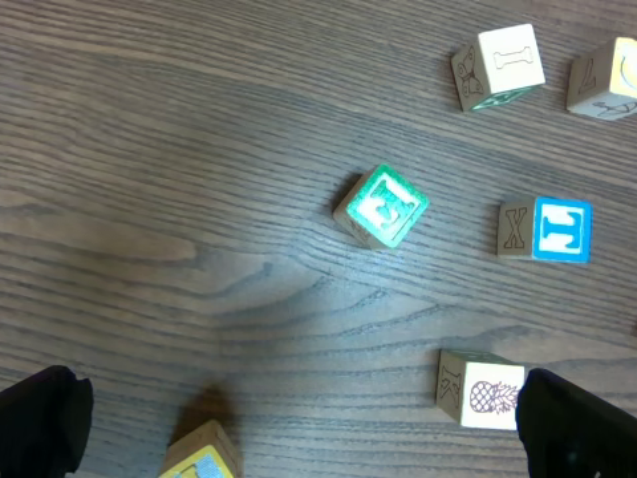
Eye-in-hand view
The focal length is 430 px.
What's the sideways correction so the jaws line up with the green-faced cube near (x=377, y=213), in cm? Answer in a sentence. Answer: The horizontal offset in the image from the tool tip to the green-faced cube near (x=377, y=213) is 4.2cm to the right.
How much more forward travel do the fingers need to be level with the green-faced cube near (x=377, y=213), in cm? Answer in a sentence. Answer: Counting only the direction the gripper points, the green-faced cube near (x=377, y=213) is ahead of the jaw tips by 11.6cm.
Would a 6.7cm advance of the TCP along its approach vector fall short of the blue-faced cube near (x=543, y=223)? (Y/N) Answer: Y.
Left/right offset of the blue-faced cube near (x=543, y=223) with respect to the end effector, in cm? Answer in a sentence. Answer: To be in line with the blue-faced cube near (x=543, y=223), the fingertips should slide 12.4cm to the right.
